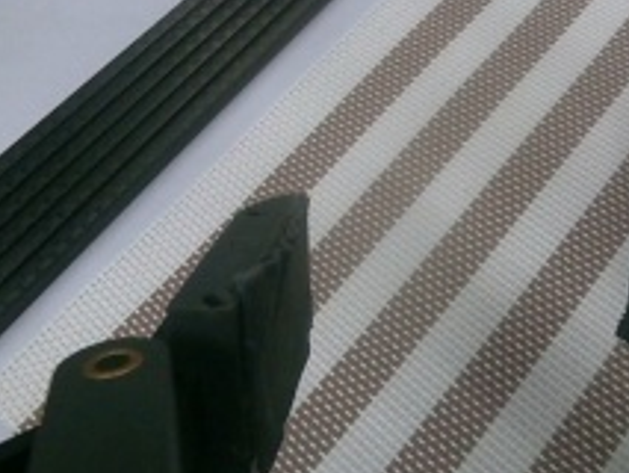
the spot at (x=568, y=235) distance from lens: 14 cm
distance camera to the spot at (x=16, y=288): 17 cm
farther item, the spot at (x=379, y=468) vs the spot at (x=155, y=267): the spot at (x=155, y=267)
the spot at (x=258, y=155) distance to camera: 17 cm
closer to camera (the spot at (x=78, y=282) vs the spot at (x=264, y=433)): the spot at (x=264, y=433)
